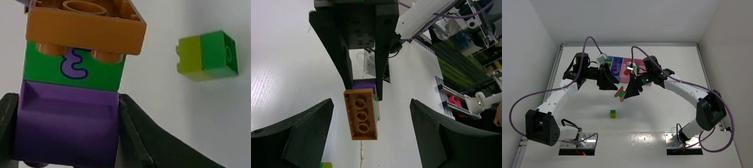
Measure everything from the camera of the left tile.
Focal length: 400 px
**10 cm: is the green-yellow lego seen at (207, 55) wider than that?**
no

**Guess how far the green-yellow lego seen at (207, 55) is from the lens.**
324 mm

